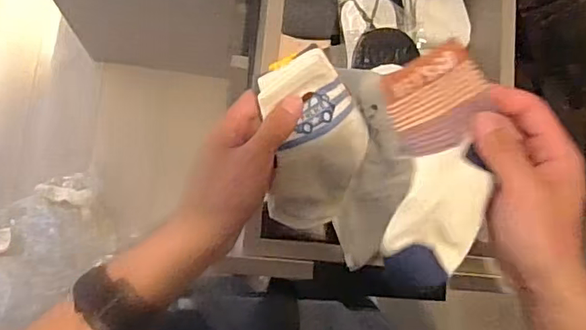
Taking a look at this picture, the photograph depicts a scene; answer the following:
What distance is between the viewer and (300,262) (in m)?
0.579

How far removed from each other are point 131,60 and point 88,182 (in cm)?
45.9

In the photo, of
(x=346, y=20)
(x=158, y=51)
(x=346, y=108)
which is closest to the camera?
(x=346, y=108)

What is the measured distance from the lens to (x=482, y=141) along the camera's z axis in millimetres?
353

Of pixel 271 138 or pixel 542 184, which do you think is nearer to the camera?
pixel 542 184

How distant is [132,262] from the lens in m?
0.381

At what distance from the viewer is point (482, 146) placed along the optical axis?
1.157 ft

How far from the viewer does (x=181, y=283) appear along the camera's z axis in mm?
386

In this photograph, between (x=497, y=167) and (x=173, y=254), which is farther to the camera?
(x=173, y=254)

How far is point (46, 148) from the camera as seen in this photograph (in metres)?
1.444

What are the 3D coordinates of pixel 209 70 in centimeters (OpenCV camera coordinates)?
(-17.2, -19.8, 110.6)

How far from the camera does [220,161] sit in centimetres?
39.1

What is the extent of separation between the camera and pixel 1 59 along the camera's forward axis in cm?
142.9

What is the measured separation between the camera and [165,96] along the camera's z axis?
1453 millimetres

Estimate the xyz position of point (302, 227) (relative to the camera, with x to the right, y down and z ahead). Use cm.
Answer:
(0.9, 5.6, 49.2)

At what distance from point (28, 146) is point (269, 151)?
4.090ft

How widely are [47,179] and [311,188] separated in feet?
3.888

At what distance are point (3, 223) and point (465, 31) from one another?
121.3 cm

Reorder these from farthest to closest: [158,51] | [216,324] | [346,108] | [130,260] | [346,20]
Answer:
[158,51] > [346,20] > [216,324] > [346,108] > [130,260]

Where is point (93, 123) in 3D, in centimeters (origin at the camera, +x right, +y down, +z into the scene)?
(-53.8, -11.5, 145.8)

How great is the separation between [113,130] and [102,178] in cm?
14.0

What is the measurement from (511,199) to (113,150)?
124.5 cm

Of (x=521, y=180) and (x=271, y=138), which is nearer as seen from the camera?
(x=521, y=180)
